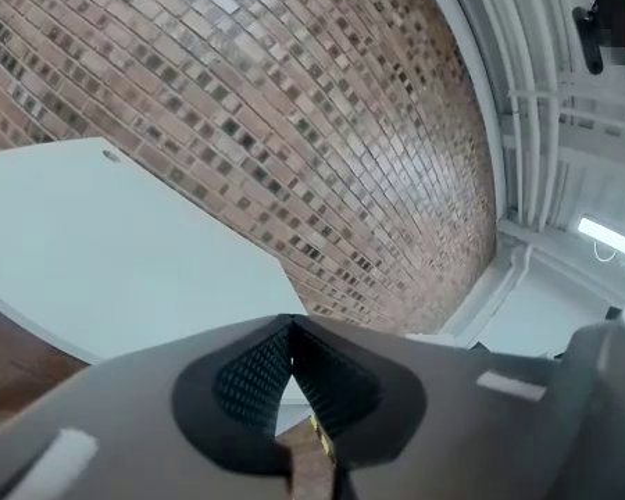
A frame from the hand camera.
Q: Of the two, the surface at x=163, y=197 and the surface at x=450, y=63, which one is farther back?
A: surface at x=450, y=63
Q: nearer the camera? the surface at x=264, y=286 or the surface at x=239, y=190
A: surface at x=264, y=286
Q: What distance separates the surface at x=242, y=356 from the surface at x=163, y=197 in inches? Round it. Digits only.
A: 23
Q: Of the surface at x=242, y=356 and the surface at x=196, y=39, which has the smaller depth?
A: surface at x=242, y=356
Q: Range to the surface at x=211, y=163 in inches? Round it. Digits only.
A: 23
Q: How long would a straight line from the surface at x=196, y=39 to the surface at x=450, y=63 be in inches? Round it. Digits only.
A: 50
